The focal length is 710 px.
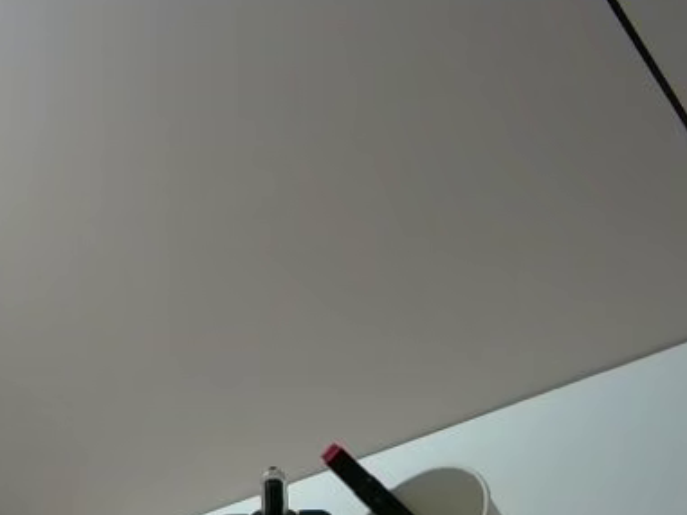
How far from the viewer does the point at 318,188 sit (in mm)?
553

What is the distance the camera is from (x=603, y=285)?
0.538 metres

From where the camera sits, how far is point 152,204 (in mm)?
597

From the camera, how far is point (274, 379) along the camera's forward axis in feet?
2.193

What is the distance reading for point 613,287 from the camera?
53.7 centimetres

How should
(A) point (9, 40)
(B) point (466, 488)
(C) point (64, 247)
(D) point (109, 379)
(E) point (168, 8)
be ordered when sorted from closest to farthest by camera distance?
(B) point (466, 488) < (E) point (168, 8) < (A) point (9, 40) < (C) point (64, 247) < (D) point (109, 379)

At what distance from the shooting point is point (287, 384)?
0.669m

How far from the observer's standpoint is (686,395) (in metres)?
0.500

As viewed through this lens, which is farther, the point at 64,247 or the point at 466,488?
the point at 64,247

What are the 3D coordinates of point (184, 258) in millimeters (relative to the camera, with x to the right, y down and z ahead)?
(-140, 1, 618)

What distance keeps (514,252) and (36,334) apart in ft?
1.596

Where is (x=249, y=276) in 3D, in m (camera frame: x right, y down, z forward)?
(-0.082, 0.017, 0.612)

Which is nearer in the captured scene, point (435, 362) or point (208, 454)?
point (435, 362)

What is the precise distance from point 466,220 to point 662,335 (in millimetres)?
168

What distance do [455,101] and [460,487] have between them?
0.827 ft

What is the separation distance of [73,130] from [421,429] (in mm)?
403

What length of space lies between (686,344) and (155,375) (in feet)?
1.541

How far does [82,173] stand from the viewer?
1.954ft

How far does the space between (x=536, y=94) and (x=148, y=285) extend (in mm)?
366

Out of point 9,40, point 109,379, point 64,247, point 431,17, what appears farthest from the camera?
point 109,379

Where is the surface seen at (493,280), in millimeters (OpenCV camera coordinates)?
(112, 18, 559)

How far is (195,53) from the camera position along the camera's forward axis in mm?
518

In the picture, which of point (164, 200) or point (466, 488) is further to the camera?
point (164, 200)
